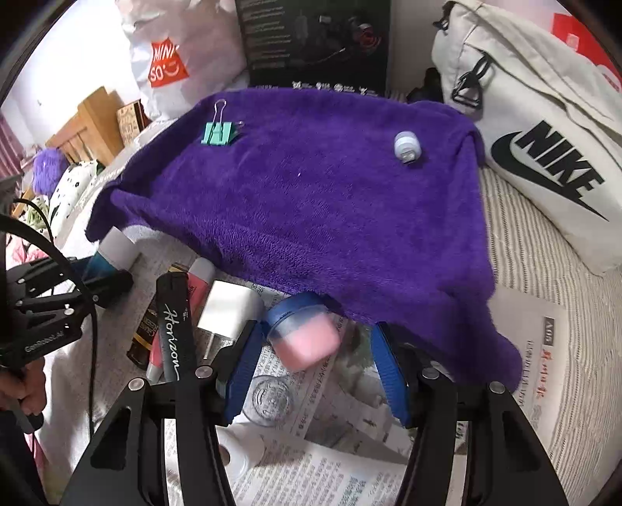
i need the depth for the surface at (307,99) About 22.7 centimeters.
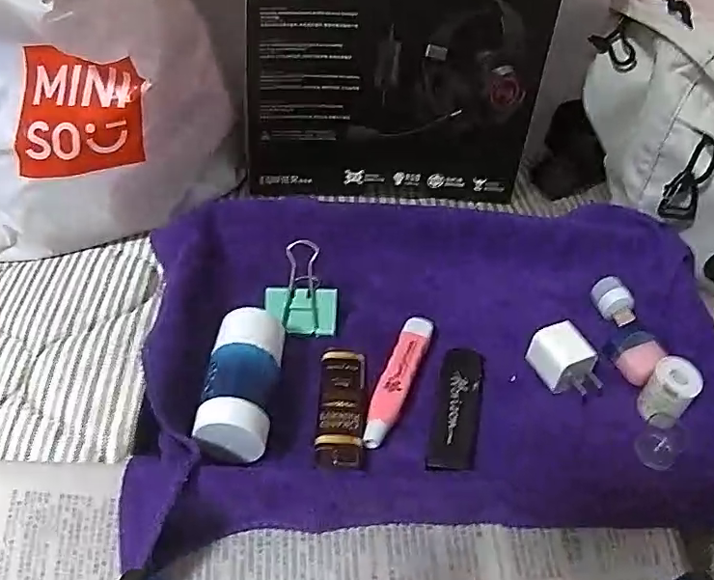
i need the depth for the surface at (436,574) About 24.4 centimeters.
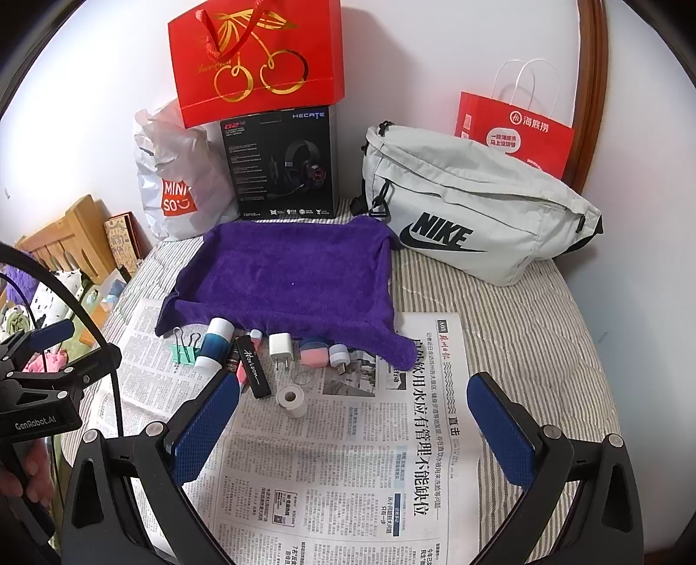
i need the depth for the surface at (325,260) About 44.3 centimeters.
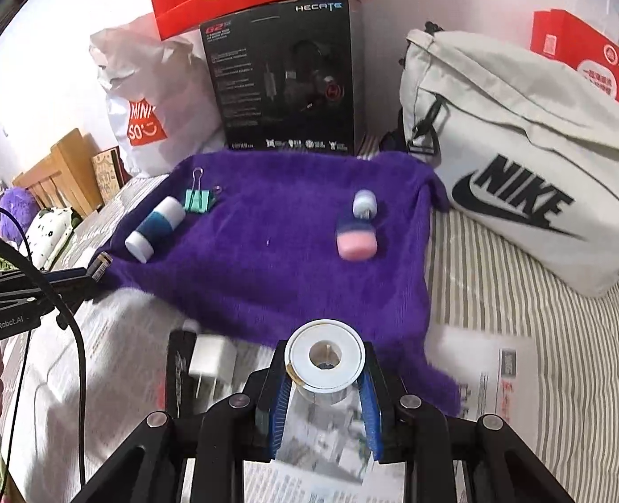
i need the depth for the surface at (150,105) About 30.6 centimeters.
